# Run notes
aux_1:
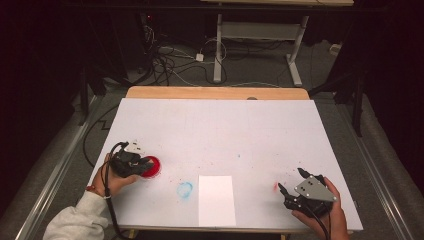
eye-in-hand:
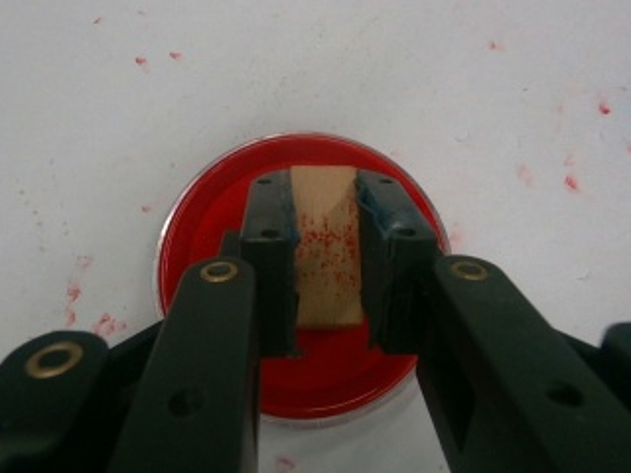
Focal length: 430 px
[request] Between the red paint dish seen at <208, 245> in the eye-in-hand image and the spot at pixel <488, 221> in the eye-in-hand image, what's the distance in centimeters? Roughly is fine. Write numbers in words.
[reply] eight centimetres
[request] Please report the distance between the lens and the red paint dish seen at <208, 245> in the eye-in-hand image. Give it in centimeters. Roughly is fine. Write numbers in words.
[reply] twelve centimetres
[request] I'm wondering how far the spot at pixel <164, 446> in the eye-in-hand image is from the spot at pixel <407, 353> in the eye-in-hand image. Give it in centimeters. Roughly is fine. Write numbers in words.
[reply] six centimetres
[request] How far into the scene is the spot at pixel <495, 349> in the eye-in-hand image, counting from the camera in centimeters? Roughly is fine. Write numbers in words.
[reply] six centimetres
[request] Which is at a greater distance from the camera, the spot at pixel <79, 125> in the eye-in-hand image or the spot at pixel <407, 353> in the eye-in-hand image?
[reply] the spot at pixel <79, 125> in the eye-in-hand image
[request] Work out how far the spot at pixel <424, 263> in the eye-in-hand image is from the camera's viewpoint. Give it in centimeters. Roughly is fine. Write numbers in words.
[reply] eight centimetres
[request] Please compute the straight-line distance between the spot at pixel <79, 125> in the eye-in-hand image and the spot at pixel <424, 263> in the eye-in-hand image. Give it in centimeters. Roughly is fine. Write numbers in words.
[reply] twelve centimetres
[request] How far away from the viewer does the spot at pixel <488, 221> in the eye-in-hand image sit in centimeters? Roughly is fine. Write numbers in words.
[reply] thirteen centimetres
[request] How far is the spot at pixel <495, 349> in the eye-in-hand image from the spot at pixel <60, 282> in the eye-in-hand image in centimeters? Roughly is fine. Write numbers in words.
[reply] twelve centimetres
